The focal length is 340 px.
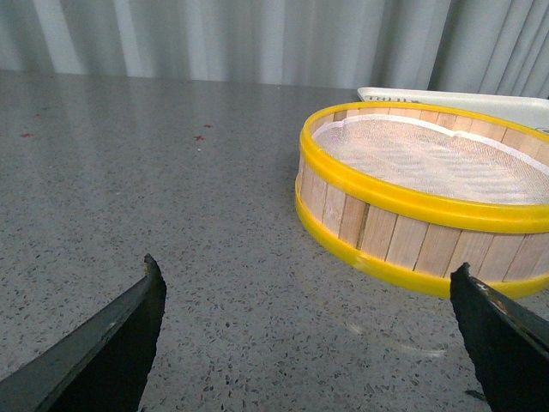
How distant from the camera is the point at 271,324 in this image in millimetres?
192

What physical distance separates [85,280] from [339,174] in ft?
0.573

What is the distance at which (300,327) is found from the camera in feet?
0.629

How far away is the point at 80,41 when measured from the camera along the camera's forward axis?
0.698 metres

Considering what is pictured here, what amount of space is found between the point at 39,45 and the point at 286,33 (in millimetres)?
522

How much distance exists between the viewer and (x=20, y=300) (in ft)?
0.650

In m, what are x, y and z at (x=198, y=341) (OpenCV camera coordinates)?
(-0.040, 0.069, 0.181)

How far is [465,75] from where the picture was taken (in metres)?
0.690

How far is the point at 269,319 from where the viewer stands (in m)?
0.195

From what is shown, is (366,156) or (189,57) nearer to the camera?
(366,156)

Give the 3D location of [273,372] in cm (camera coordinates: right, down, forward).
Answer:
(0.0, 7.9, 16.8)

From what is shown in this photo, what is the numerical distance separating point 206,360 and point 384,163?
23.7 cm

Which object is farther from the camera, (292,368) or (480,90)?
(480,90)

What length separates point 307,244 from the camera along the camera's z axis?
0.257m

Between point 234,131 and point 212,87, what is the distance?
0.897ft

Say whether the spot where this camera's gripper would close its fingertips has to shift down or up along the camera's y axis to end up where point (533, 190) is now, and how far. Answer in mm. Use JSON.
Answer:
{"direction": "up", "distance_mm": 38}

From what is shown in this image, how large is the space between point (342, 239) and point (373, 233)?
0.082 ft

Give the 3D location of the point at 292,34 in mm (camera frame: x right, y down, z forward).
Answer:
(36, -356, 687)

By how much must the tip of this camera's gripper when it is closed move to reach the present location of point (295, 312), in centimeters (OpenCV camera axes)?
(0.4, 3.8, 9.9)

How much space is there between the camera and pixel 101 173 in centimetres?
33.9

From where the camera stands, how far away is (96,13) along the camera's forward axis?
0.676m

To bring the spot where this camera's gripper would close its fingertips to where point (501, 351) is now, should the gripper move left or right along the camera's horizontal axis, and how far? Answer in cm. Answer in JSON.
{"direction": "right", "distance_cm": 4.5}

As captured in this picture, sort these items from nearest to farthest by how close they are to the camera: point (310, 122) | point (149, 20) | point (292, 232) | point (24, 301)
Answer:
point (24, 301) < point (292, 232) < point (310, 122) < point (149, 20)

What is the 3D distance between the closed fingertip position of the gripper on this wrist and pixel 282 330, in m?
0.098

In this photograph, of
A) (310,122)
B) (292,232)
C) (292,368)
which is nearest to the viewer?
(292,368)

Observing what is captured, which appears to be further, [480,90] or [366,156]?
[480,90]

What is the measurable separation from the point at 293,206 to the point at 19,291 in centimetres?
20.4
